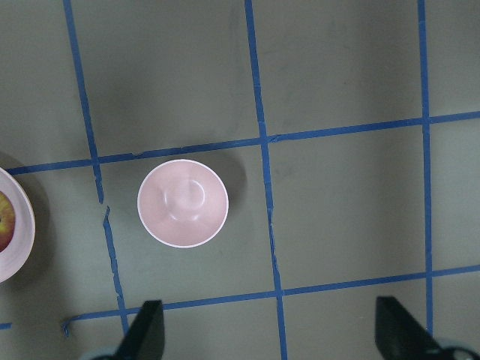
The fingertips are 35.2 cm off the table.
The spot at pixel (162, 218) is 1.9 cm above the table.
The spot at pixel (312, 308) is 0.0 cm above the table.
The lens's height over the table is 50.2 cm.
